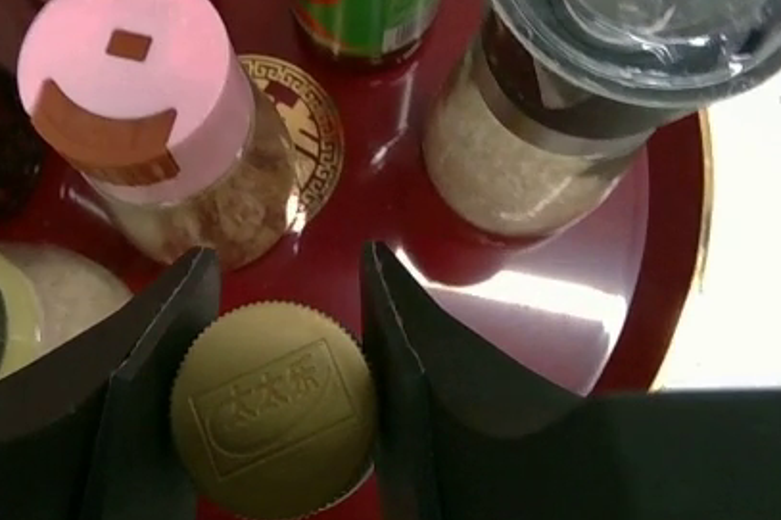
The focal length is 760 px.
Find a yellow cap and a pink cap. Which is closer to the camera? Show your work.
Yellow cap: pixel (275, 388), depth ≈ 9.7 cm
Pink cap: pixel (133, 85), depth ≈ 16.0 cm
Comparison: 9.7 < 16.0
Answer: yellow cap
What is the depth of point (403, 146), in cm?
26.5
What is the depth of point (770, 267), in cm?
25.2
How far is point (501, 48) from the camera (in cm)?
14.9
